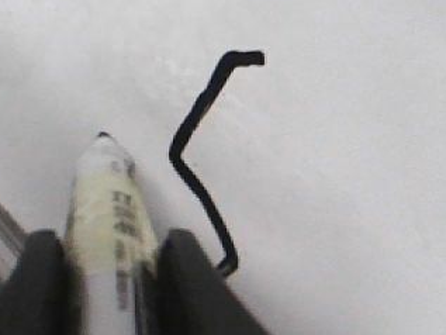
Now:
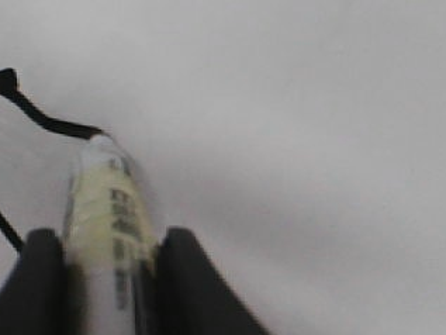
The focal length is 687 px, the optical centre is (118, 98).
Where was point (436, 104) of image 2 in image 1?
out of view
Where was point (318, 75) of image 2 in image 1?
out of view
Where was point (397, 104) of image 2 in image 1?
out of view
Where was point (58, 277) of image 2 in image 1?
on the gripper
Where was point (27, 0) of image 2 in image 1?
out of view
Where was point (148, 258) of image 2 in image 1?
on the gripper
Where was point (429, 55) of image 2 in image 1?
out of view
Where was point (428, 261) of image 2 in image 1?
out of view
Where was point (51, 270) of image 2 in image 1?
on the gripper
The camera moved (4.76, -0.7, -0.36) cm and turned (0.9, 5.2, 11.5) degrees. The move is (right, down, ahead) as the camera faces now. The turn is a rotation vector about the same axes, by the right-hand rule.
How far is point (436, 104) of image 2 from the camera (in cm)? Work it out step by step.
In image 1: out of view, so can't triangulate
Depth ≈ 14.4 cm
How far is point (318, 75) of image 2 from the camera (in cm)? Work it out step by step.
In image 1: out of view, so can't triangulate
Depth ≈ 15.3 cm
